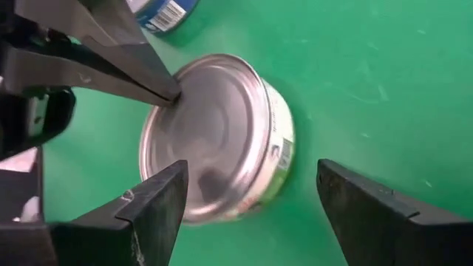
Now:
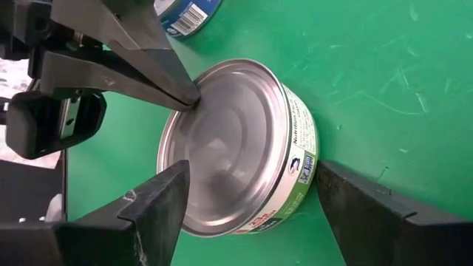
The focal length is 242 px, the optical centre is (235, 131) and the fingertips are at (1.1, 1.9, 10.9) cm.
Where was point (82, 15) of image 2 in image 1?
[55, 9]
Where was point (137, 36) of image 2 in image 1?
[111, 30]
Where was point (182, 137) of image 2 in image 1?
[162, 134]
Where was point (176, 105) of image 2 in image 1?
[157, 100]
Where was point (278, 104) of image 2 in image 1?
[258, 97]
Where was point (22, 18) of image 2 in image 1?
out of view
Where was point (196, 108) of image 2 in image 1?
[177, 103]
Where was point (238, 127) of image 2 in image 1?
[220, 121]
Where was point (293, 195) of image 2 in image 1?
[273, 180]
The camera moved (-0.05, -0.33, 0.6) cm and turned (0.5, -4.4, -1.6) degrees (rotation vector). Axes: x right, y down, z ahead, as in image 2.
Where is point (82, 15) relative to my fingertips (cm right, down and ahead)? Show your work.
In image 1: (55, 9)
Lens distortion: small
Without the rotation = (55, 9) rotated by (-0.5, 4.4, 1.6) degrees = (86, 13)
Parallax in x = 86 - 82 = 4 px, too small to triangulate
Estimated depth ≈ 12.5 cm
Right of the camera = (x - centre x) · depth / focal length = (82 - 235) · 12.5 / 242 = -7.9 cm
Down from the camera = (y - centre y) · depth / focal length = (15 - 131) · 12.5 / 242 = -6.0 cm
From the fingertips = (right, down, depth) - fingertips = (-7.9, -6.0, 12.5) - (1.1, 1.9, 10.9) = (-9.0, -7.9, 1.6) cm
If I closed now, would that point be between the fingertips? no
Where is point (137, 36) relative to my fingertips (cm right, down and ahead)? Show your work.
In image 1: (111, 30)
Lens distortion: small
Without the rotation = (111, 30) rotated by (-0.5, 4.4, 1.6) degrees = (137, 33)
Parallax in y = 33 - 36 = -3 px, too small to triangulate
Estimated depth ≈ 13.4 cm
Right of the camera = (x - centre x) · depth / focal length = (137 - 235) · 13.4 / 242 = -5.4 cm
Down from the camera = (y - centre y) · depth / focal length = (36 - 131) · 13.4 / 242 = -5.3 cm
From the fingertips = (right, down, depth) - fingertips = (-5.4, -5.3, 13.4) - (1.1, 1.9, 10.9) = (-6.5, -7.2, 2.5) cm
If I closed now, would that point be between the fingertips? no
